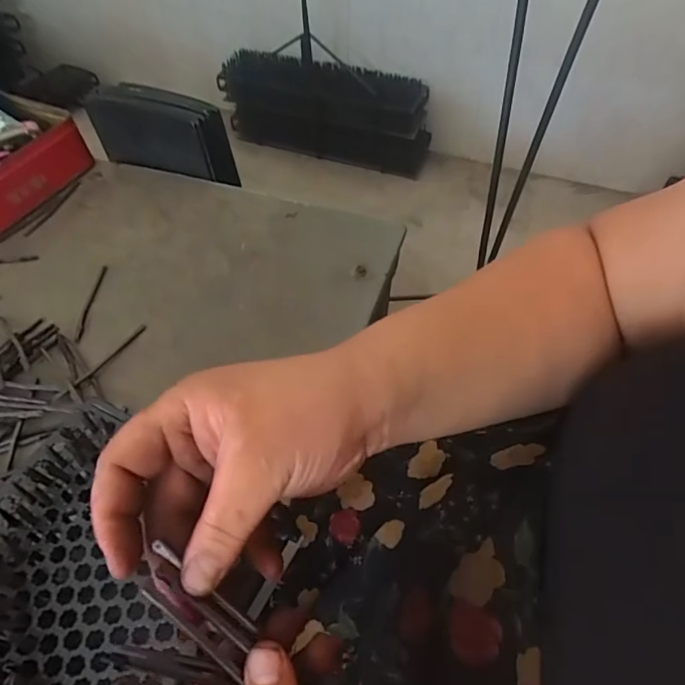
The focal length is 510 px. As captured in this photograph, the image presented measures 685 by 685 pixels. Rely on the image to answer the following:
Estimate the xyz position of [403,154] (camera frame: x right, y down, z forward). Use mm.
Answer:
(173, -531, 1428)

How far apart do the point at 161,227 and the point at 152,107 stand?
12.9 centimetres

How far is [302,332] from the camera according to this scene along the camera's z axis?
46.5 cm

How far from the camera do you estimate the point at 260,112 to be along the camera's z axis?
1421 mm

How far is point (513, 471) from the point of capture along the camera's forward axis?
0.328m

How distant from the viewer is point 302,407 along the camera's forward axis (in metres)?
0.207

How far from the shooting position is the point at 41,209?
0.565 meters

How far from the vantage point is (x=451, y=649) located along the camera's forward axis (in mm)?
263

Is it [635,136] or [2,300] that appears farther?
[635,136]

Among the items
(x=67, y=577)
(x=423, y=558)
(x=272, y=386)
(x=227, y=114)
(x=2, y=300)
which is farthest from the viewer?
(x=227, y=114)

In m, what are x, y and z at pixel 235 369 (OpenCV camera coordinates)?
(-0.048, 0.012, 0.229)

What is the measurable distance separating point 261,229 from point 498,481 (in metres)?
0.345

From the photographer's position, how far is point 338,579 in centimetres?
38.7

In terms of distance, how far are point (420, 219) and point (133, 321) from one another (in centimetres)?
104.2

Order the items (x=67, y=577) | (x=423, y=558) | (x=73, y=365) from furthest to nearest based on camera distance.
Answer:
(x=73, y=365) > (x=423, y=558) > (x=67, y=577)

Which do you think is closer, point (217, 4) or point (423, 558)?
point (423, 558)

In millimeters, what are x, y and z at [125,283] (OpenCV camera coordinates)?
(-213, -58, 498)

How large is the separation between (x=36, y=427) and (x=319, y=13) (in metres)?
1.048

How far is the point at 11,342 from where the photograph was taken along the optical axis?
445 mm

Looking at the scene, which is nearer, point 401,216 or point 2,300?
point 2,300

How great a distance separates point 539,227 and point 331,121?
637mm

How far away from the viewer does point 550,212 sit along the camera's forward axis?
136.2 cm

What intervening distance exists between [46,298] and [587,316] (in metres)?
0.471
